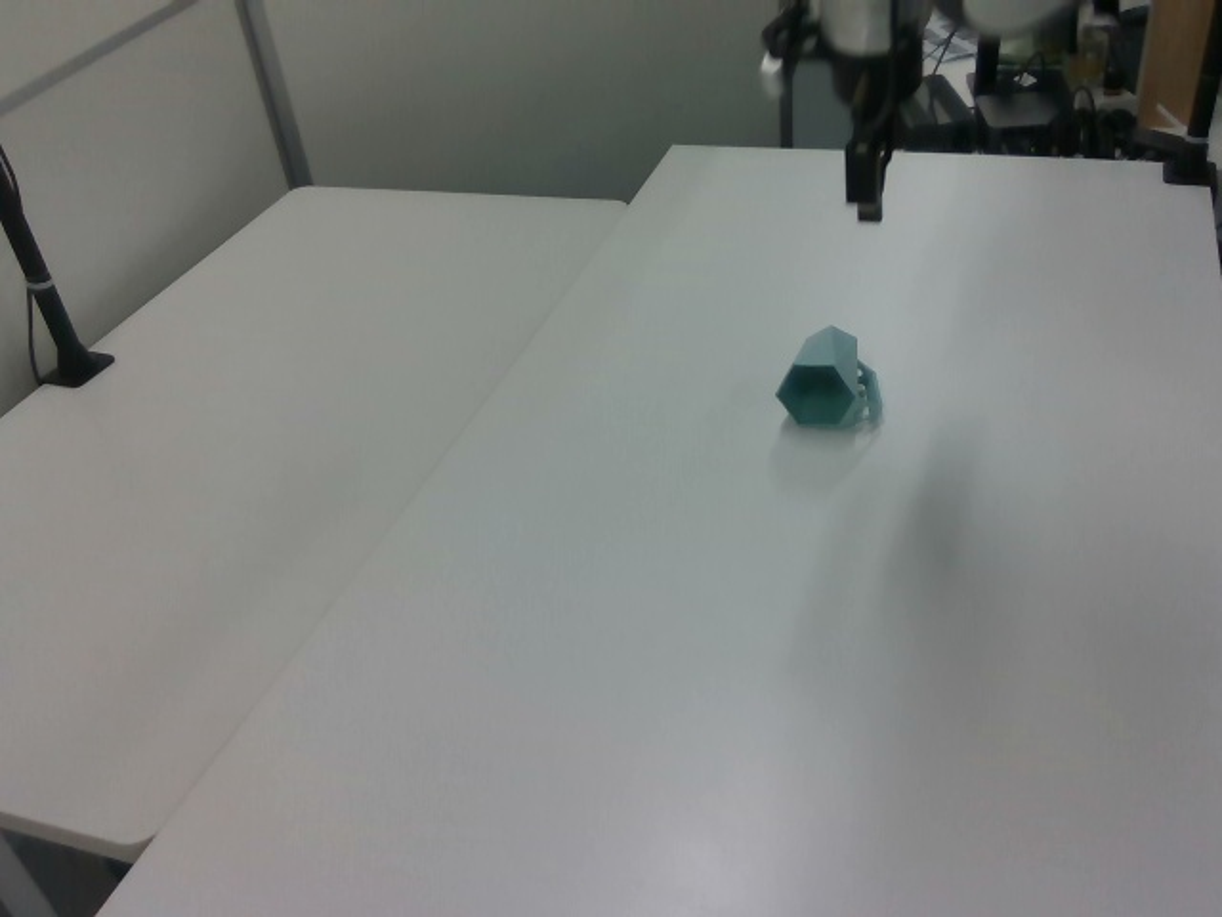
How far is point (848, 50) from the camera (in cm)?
92.5
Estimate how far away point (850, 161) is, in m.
0.98
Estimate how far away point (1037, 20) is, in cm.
79.4
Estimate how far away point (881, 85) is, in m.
0.95
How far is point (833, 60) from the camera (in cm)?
96.2
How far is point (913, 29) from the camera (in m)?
0.91
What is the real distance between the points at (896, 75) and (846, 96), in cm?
4.6
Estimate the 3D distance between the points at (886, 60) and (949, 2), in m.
0.14
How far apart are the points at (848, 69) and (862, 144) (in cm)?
6.1
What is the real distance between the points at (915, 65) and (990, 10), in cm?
16.9
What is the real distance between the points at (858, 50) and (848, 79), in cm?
3.9
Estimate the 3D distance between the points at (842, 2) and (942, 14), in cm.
10.0
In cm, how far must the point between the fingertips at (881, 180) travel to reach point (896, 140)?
4.5
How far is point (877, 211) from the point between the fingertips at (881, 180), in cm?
5.1
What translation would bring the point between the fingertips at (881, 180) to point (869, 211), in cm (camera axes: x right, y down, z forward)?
-2.0, 3.7, -4.1
